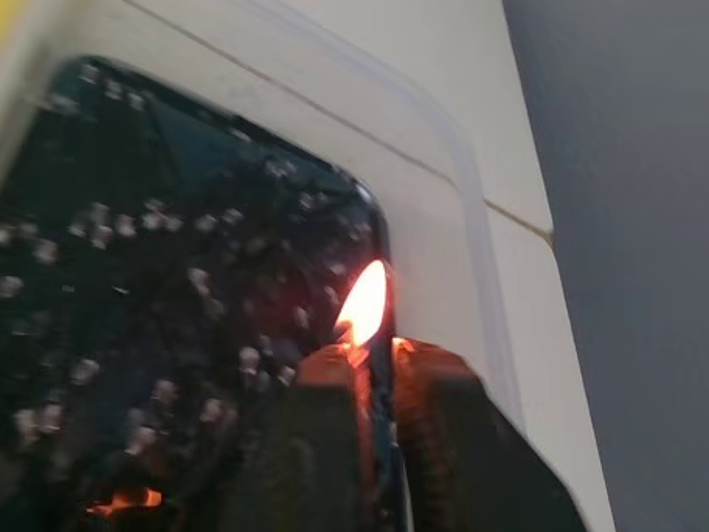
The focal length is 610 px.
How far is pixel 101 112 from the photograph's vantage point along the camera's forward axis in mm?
161

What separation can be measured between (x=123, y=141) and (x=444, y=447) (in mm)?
128

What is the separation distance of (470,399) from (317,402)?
0.76 inches

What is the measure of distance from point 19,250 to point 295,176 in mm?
94

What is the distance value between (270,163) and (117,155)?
5.5cm

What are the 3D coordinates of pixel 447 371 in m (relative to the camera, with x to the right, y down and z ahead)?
(0.012, 0.014, 0.080)

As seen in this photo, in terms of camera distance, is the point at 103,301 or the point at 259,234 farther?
the point at 259,234

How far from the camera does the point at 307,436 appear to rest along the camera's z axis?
0.224ft

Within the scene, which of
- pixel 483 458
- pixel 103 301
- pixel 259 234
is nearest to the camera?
pixel 483 458

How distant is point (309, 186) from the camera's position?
20.1 centimetres

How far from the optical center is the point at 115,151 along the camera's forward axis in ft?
0.510

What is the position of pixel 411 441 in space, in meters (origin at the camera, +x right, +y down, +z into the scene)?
(0.007, 0.021, 0.071)

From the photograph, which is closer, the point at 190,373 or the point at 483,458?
the point at 483,458

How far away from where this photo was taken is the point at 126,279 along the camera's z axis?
0.144 m

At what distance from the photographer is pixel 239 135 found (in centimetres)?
19.7

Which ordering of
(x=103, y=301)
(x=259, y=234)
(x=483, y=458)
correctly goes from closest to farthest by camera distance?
(x=483, y=458) → (x=103, y=301) → (x=259, y=234)

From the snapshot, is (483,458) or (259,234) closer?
(483,458)

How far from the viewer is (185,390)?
0.464 feet

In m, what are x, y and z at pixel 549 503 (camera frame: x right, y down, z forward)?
(0.022, 0.026, 0.066)

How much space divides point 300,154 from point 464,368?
13.4cm

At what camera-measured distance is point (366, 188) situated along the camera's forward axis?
20.8 centimetres

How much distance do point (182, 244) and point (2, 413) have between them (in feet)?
0.203

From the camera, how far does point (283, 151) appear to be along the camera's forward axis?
0.668 feet
